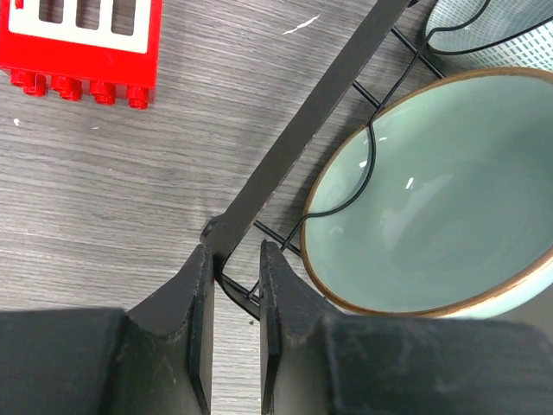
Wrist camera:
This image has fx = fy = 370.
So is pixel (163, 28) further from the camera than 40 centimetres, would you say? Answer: No
